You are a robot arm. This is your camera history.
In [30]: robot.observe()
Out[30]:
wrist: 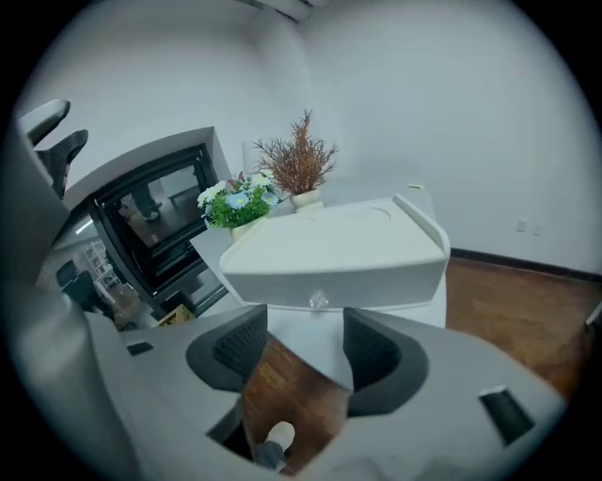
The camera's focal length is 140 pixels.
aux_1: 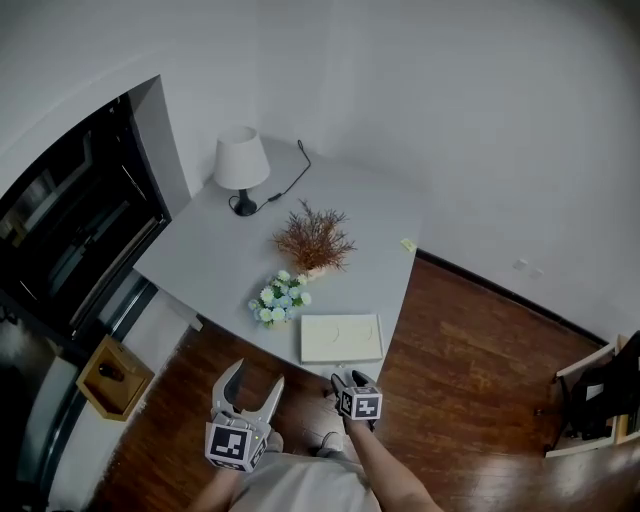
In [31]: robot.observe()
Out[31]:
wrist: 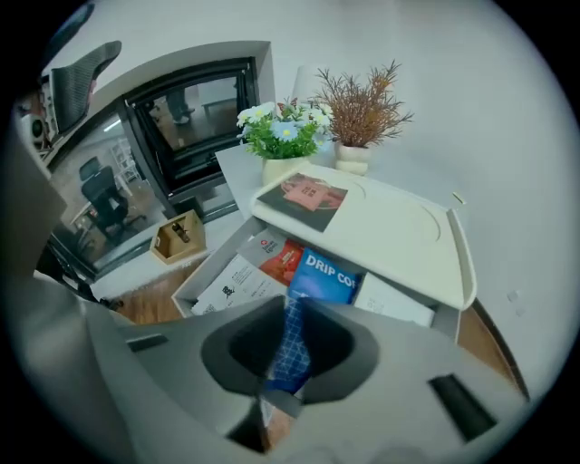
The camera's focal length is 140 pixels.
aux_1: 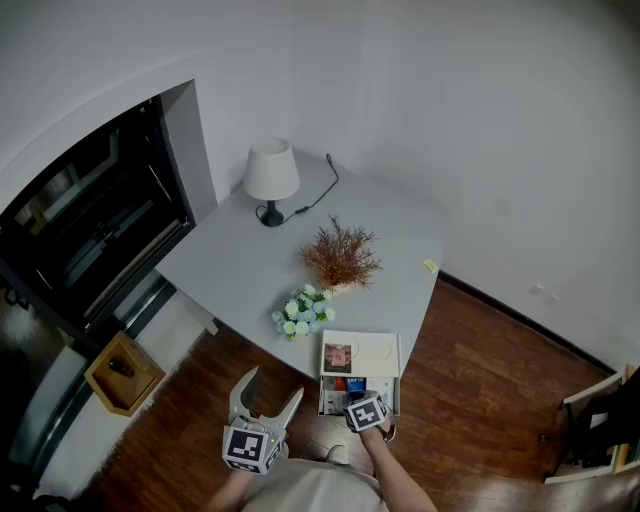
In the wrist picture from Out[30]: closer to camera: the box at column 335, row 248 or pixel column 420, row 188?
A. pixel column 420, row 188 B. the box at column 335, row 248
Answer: B
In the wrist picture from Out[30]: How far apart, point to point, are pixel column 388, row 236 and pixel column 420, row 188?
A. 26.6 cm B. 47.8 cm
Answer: B
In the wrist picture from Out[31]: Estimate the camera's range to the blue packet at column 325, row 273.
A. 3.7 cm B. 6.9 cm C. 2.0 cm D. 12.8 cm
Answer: D
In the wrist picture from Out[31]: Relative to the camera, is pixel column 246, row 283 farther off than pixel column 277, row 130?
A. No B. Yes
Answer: A
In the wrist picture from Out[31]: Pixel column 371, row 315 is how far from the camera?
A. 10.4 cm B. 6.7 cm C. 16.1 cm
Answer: B
